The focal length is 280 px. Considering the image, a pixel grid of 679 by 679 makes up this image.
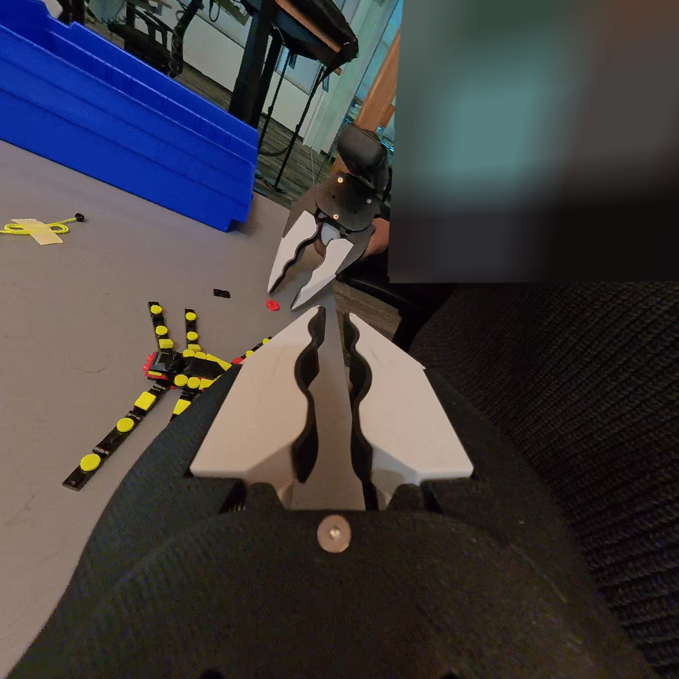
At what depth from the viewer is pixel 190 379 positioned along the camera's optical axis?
196 mm

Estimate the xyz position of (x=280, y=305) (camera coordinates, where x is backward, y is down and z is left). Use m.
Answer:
(-0.343, -0.041, 0.071)

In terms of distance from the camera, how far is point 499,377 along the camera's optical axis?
0.232m

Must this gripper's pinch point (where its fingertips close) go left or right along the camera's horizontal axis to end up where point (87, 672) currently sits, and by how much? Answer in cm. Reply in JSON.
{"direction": "left", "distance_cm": 3.3}

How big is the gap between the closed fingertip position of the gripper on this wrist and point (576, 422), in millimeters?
163

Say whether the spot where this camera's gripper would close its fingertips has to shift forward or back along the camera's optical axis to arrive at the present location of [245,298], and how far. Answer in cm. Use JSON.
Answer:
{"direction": "forward", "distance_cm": 16.6}

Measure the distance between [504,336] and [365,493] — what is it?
173 millimetres

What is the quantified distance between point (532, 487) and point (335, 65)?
172.3 centimetres

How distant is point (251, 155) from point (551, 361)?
535 millimetres

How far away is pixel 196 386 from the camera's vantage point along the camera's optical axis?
0.640 feet

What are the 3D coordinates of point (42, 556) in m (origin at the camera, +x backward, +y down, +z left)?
(-0.124, 0.094, 0.129)

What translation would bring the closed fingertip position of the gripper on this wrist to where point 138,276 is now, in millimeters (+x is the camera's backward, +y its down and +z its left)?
(-110, -44, 185)

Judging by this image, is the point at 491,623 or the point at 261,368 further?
the point at 261,368

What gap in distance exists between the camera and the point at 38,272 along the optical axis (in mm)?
214

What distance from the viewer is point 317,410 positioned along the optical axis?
0.259 m

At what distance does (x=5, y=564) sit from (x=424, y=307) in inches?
16.79

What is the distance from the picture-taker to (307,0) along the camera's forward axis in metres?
1.084

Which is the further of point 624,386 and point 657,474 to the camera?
point 624,386

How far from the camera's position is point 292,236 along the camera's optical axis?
0.324 metres

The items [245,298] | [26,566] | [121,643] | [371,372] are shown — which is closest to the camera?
[121,643]

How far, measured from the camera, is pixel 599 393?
17.2 cm

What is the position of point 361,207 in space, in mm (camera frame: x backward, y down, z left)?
(-325, -150, -25)

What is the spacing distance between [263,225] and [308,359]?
1.442 feet

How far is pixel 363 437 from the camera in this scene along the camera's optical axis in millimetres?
73

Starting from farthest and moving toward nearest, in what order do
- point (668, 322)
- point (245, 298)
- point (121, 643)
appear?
1. point (245, 298)
2. point (668, 322)
3. point (121, 643)

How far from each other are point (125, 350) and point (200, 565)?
0.211m

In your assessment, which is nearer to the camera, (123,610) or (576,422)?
(123,610)
